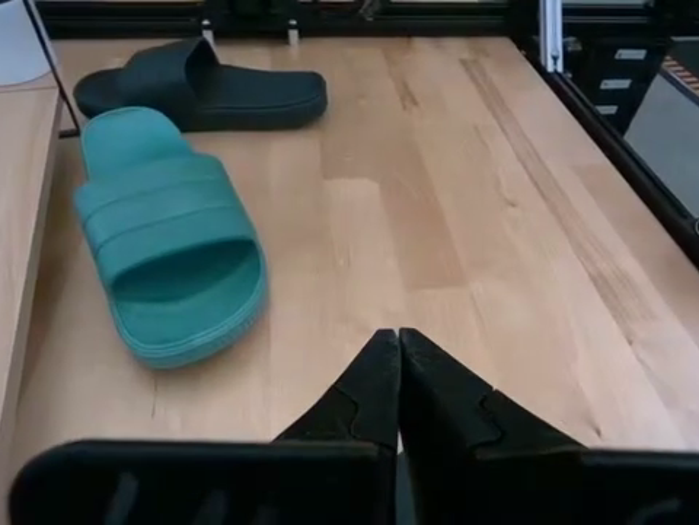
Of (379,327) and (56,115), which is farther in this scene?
(56,115)

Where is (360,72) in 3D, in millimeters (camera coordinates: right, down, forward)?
(13, -229, 570)

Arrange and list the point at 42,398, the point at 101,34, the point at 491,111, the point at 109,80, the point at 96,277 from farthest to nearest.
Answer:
1. the point at 101,34
2. the point at 491,111
3. the point at 109,80
4. the point at 96,277
5. the point at 42,398

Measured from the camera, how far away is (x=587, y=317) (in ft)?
1.060

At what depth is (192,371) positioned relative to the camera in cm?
28.5

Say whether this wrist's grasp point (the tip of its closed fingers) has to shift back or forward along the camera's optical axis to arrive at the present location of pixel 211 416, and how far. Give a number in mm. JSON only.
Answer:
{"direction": "forward", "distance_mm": 157}

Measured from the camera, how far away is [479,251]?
14.31 inches

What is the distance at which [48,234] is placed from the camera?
0.362 meters

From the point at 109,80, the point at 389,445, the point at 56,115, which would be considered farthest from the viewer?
the point at 109,80

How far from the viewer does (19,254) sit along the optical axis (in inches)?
11.34

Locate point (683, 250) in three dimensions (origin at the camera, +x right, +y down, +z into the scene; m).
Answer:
(0.272, -0.010, 0.378)

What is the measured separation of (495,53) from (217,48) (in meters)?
0.365

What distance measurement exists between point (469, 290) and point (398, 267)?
0.054m

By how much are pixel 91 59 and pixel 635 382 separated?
2.125 ft

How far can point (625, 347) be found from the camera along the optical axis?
306mm

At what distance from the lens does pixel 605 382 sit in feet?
0.942

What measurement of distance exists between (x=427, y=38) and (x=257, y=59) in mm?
240

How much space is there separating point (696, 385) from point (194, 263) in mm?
325

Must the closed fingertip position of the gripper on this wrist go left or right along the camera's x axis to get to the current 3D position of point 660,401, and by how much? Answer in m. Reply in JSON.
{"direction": "right", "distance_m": 0.177}

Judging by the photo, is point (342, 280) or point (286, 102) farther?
point (286, 102)

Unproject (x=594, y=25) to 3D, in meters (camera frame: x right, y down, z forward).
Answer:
(0.353, -0.340, 0.673)

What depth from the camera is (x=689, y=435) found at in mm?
266

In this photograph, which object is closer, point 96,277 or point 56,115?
point 96,277

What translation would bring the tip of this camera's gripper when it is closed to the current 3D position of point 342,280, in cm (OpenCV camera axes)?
(-1.6, -0.7, 23.0)

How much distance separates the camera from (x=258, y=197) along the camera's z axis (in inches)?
15.76

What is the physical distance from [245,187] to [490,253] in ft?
0.694

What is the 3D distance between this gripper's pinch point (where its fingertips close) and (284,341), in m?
0.202
